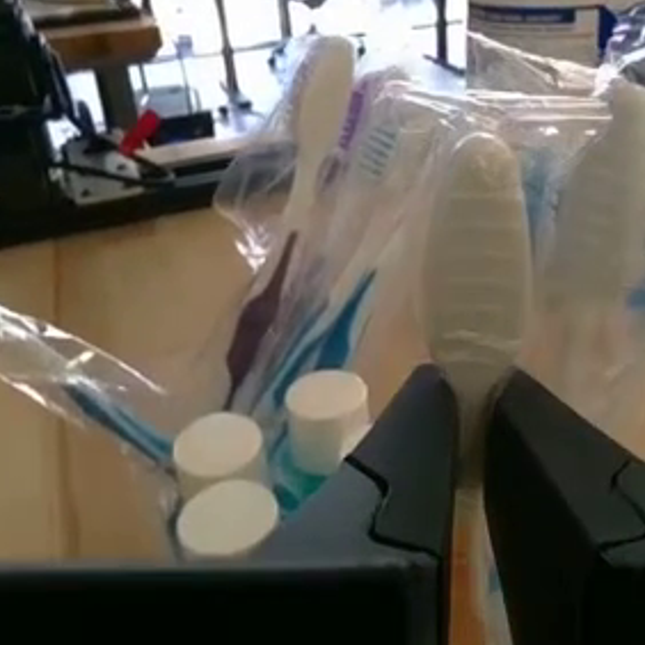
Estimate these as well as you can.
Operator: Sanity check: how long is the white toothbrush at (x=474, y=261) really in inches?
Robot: 1.8 inches.
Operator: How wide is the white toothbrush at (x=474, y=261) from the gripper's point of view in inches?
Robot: 0.6 inches.
